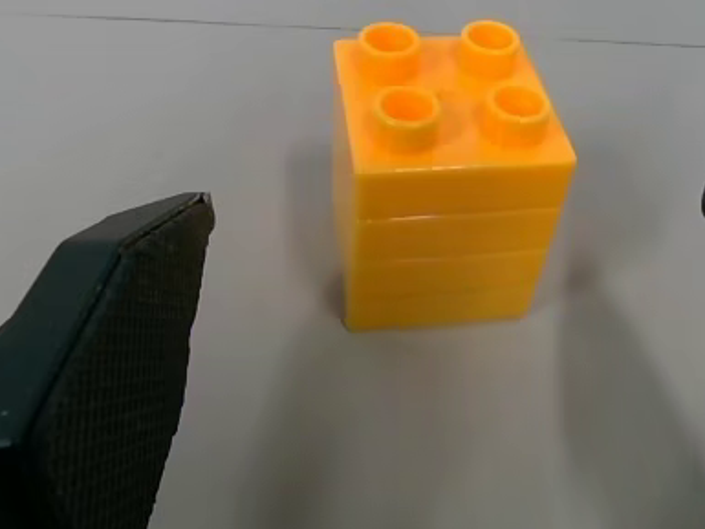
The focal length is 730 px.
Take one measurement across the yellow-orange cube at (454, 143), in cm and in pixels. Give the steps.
Actual size ~ 4.8 cm
Opposite edges: (452, 37), (459, 323)
Size in the image = sqrt((459 - 452)**2 + (323 - 37)**2) = 286 px
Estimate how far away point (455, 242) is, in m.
0.11
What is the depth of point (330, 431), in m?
0.11
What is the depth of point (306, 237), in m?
0.13
